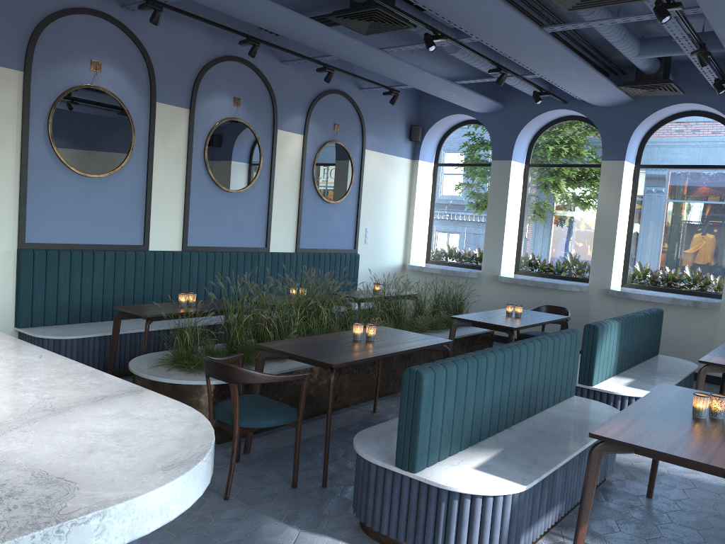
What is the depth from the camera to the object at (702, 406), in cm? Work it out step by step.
Opposite edges: (702, 392), (699, 418)
Actual size across the view ≈ 13.8 cm
Apparent size = √((702 − 699)² + (418 − 392)²) = 26 px
Focal length ≈ 630 px
Distance = focal length × actual size ÷ apparent size = 630 × 13.8 ÷ 26 = 334.4 cm
